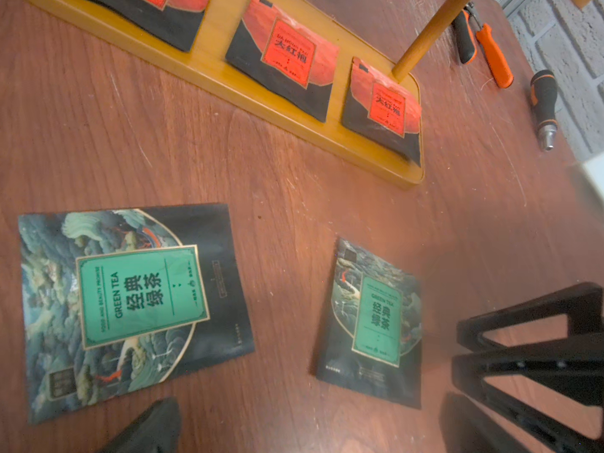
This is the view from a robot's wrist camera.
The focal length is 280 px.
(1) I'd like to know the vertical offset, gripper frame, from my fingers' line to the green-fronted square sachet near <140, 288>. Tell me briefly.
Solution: Offset is 1.1 cm up.
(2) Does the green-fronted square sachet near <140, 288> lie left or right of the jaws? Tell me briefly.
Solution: Left for the green-fronted square sachet near <140, 288>.
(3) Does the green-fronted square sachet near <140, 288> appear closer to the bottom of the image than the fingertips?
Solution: No.
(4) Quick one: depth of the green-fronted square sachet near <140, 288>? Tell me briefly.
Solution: Roughly 13.4 cm.
